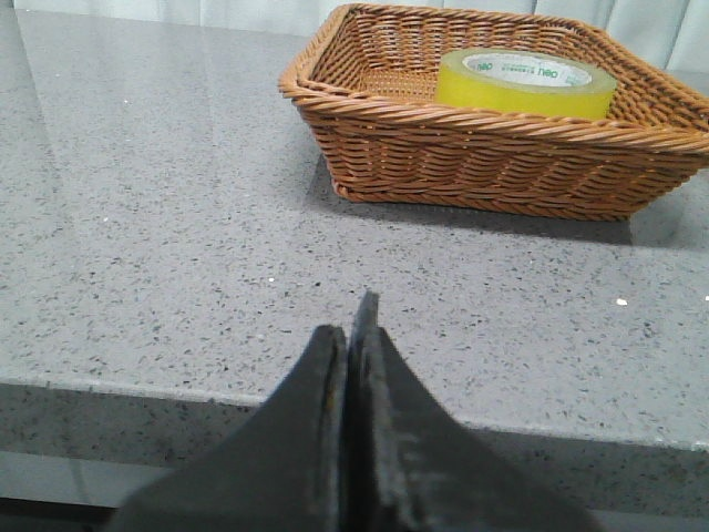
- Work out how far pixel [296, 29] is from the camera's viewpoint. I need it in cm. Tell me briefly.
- It's about 72.4 cm away.
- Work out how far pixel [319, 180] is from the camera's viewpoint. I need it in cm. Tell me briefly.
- It's about 33.8 cm away.
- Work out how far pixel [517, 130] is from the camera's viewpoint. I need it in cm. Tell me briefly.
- It's about 25.3 cm away.
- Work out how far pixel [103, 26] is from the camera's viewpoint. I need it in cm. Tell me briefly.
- It's about 68.3 cm away.
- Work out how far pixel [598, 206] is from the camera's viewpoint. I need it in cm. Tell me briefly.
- It's about 30.2 cm away.
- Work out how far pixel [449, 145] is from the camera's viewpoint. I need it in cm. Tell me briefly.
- It's about 27.0 cm away.
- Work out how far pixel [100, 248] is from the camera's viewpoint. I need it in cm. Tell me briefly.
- Maybe 25.6 cm.
